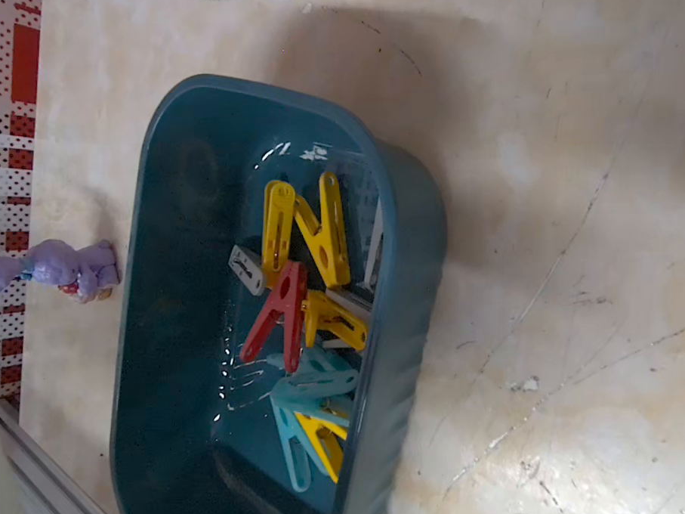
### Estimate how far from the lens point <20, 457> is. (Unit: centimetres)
About 55.8 centimetres

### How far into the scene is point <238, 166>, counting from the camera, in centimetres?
About 31.3 centimetres

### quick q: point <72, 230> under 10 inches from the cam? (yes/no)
No

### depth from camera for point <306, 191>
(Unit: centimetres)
About 28.8 centimetres

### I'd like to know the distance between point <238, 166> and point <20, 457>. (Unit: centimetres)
About 43.0 centimetres

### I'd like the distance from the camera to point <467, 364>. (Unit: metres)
About 0.234 metres

